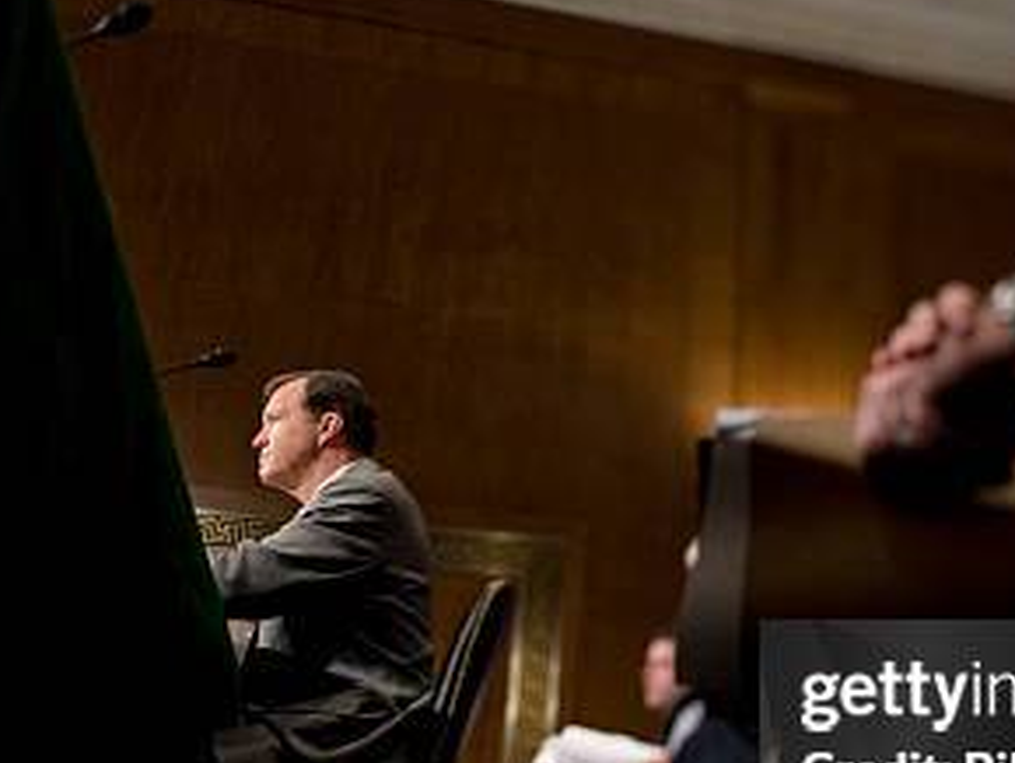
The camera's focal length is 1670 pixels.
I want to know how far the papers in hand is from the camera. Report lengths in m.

3.41 m.

